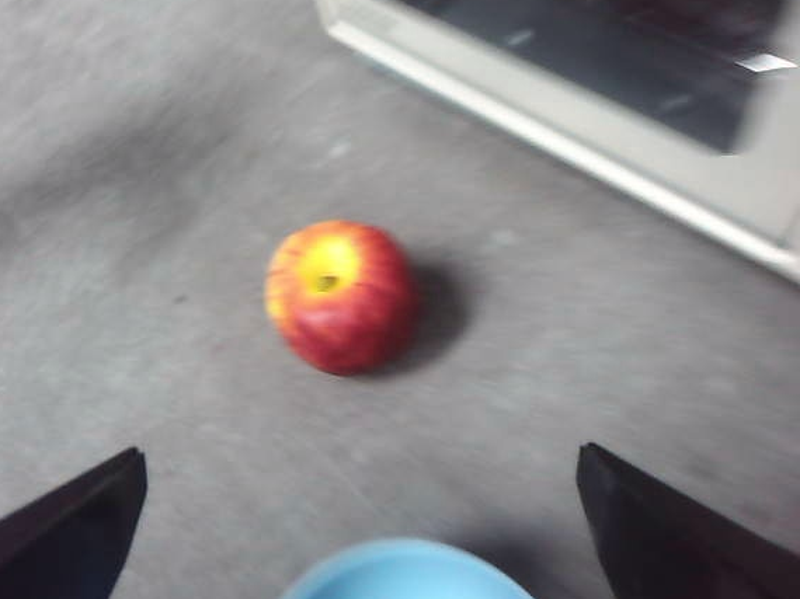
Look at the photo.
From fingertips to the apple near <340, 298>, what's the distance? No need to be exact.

Something like 16 cm.

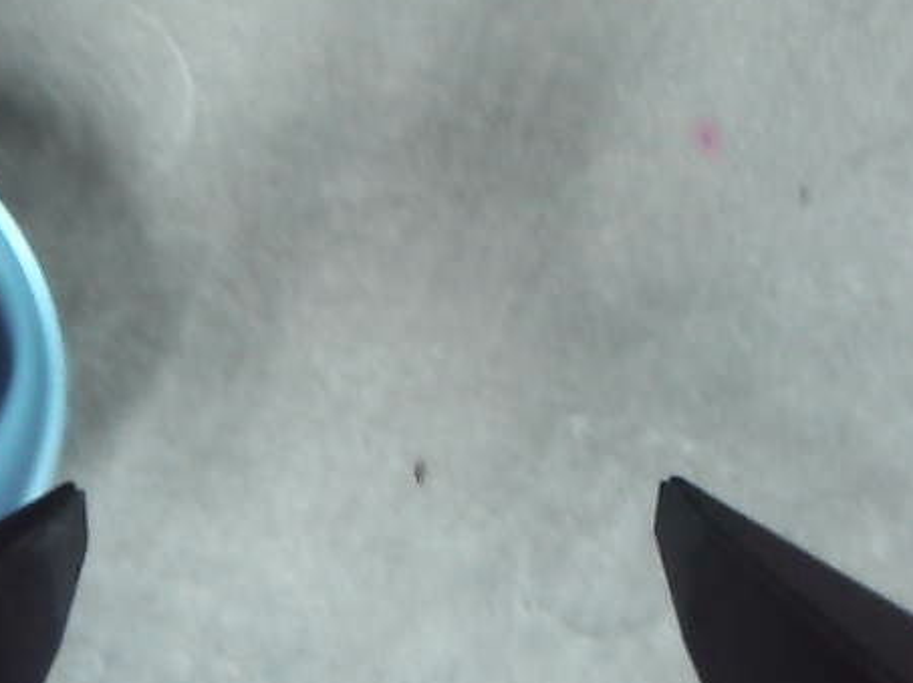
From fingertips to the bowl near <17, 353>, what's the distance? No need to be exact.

Something like 11 cm.

